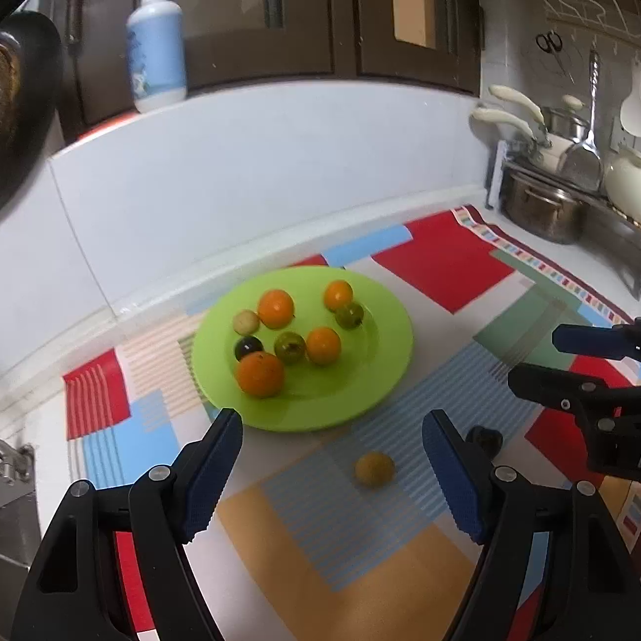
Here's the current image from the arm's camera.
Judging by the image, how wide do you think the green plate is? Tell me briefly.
The green plate has a width of 21.3 cm.

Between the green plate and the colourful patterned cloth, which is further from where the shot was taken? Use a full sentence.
Depth comparison of the colourful patterned cloth and the green plate: the farther is the green plate.

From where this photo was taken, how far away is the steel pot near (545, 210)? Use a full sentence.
From the viewpoint of this photo, the steel pot near (545, 210) is 43.7 cm away.

